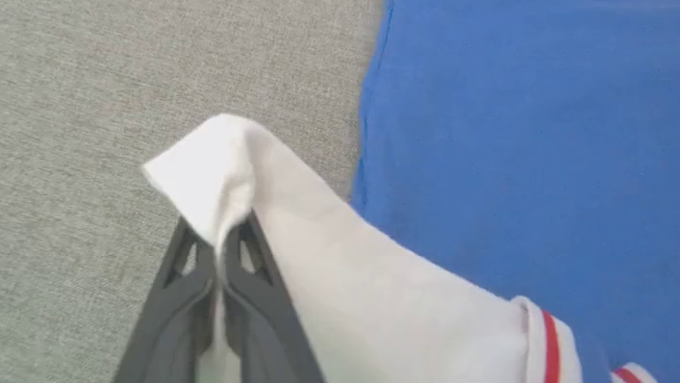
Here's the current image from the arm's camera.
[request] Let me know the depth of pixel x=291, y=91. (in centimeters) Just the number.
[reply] 21.1
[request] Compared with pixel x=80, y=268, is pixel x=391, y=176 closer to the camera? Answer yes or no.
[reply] No
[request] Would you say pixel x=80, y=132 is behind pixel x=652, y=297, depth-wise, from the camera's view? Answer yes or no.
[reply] No
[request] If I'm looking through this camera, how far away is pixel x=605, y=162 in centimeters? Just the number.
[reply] 23.7
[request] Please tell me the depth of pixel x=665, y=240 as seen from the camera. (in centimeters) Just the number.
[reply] 22.5
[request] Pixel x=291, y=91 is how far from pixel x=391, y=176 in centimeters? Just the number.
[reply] 5.7
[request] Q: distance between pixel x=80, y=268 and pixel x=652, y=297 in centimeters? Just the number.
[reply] 21.3
